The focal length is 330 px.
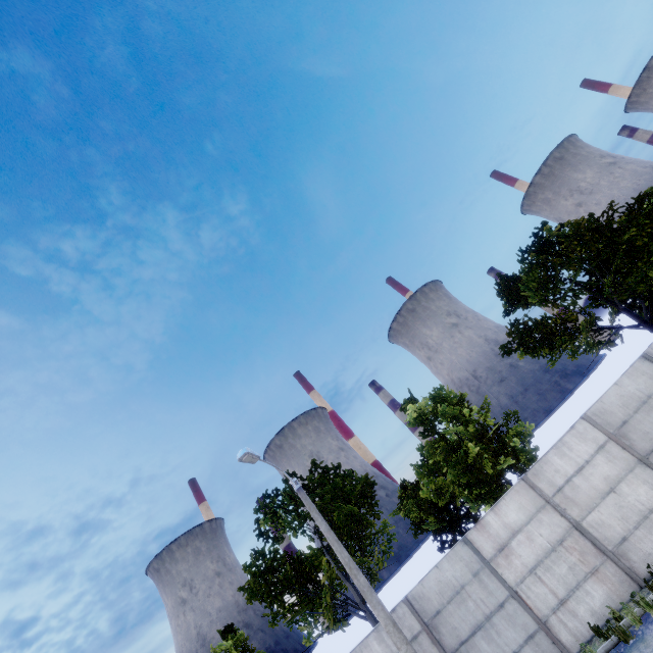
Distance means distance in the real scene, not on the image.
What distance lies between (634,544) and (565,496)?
6.13ft

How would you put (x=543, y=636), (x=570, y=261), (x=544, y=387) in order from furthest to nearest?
(x=544, y=387) → (x=570, y=261) → (x=543, y=636)

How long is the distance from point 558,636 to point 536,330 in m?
11.3

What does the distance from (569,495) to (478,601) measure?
4.50 metres

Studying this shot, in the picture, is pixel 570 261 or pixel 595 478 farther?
pixel 570 261

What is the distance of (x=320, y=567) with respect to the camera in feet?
48.1

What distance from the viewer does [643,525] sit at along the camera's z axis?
967 cm

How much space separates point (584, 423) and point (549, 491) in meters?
2.55

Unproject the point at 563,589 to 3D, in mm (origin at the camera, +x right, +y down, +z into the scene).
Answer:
(7135, 7902, 9820)

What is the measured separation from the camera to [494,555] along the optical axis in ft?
35.1

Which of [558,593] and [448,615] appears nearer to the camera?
[558,593]

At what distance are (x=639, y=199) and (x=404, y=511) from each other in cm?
1758

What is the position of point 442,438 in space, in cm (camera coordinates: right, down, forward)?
(524, 506, 1478)

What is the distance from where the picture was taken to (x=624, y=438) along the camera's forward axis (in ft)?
34.5

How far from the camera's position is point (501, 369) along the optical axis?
255 ft

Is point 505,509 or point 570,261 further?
point 570,261

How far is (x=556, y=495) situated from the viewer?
34.9 feet

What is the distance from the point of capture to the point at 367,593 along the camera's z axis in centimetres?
1040

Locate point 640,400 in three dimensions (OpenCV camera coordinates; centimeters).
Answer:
(1029, 242, 1070)

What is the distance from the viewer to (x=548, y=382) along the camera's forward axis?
70.7 m

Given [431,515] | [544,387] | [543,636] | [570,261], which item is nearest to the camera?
[543,636]

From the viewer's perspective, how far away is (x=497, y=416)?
75.9 meters

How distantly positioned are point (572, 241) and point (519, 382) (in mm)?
69803
